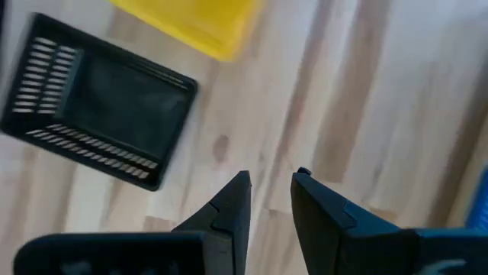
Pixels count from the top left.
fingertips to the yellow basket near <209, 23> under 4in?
No.
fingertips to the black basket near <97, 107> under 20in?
Yes.
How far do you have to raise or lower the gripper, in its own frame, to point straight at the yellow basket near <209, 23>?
Up 3.1in.
